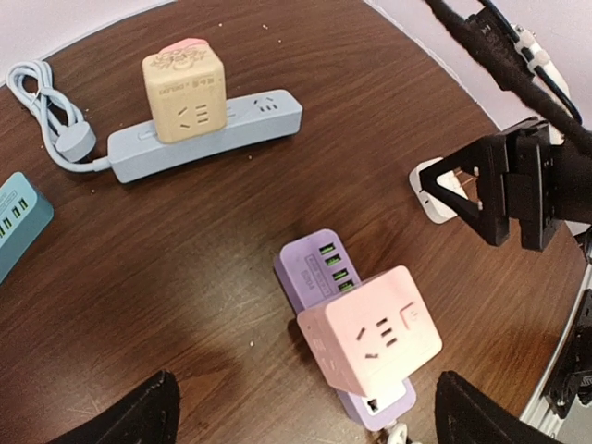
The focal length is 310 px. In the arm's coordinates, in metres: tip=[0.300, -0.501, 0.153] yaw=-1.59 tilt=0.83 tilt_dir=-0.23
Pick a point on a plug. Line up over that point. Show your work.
Plug: pixel (183, 76)
Going straight down, the gripper lands at: (263, 366)
Offset right in the image ≈ -0.076 m
Offset up in the image ≈ 0.180 m
Image right, in the arm's axes = (cos(yaw), sin(yaw)) = (cos(-1.59), sin(-1.59)) = (-0.019, -1.000)
Image up, in the arm's axes = (-sin(yaw), cos(yaw)) = (1.000, -0.019)
Move = offset right * image right + offset up * image up = -0.076 * (-0.019, -1.000) + 0.180 * (1.000, -0.019) = (0.181, 0.073) m
New position = tip + move = (0.300, -0.501) + (0.181, 0.073) = (0.481, -0.428) m
Length of the move = sqrt(0.181^2 + 0.073^2) = 0.195 m
Lined up before moving (within 0.02 m)? 0.195 >= 0.02, so no
